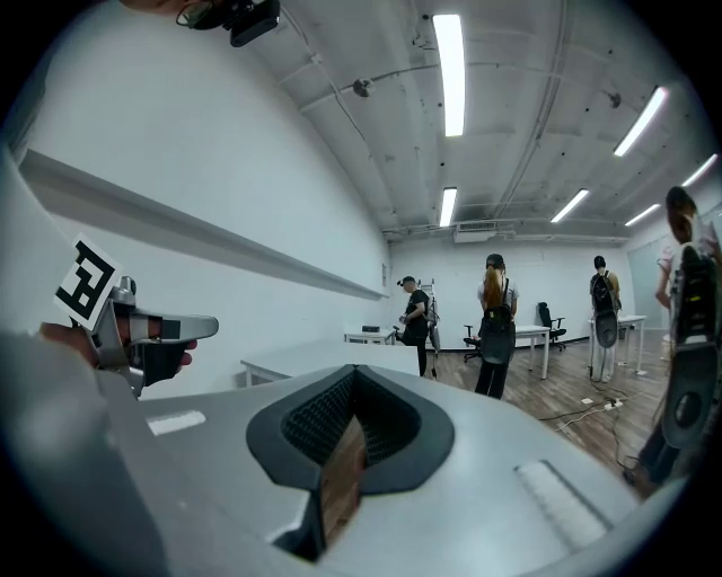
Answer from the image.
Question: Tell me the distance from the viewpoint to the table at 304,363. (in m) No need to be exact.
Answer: 0.92 metres

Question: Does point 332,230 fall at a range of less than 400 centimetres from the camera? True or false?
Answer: true

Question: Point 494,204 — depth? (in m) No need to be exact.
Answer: 2.91 metres

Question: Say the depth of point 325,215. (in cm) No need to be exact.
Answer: 172 centimetres

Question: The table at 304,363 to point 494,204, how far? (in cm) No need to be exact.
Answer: 437 centimetres

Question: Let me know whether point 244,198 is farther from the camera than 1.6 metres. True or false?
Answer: false

